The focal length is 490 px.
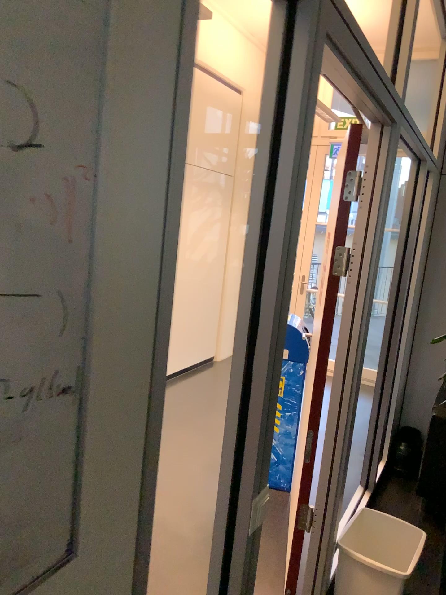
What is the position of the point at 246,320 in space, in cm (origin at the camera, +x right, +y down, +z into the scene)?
(5, 7, 108)

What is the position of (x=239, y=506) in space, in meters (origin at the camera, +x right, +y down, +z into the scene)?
(0.04, 0.50, 1.14)

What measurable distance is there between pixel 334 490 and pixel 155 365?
1691 mm

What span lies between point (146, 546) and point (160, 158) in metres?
0.56

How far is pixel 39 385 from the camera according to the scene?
466 mm

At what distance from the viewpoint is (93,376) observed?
540 mm

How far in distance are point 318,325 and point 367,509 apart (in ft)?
3.95

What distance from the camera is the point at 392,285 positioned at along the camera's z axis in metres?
2.97

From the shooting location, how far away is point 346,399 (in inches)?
79.6

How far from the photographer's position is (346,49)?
124 cm

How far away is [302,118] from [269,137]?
0.08m

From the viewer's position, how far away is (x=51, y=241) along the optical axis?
0.45 meters

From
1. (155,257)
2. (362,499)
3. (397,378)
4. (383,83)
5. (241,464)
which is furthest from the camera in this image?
(397,378)

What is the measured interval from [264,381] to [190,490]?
2375 millimetres

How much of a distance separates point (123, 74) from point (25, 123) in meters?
0.14

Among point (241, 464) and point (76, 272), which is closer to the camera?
point (76, 272)

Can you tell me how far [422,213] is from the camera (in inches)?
115

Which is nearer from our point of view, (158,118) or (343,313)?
(158,118)

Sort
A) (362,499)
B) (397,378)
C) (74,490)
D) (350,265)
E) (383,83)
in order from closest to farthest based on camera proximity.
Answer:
1. (74,490)
2. (383,83)
3. (350,265)
4. (362,499)
5. (397,378)

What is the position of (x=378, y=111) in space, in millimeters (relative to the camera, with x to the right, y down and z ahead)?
(529, -607, 1674)

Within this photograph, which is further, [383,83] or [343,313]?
[343,313]

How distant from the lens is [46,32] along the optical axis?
0.41 m

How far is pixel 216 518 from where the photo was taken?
1154mm
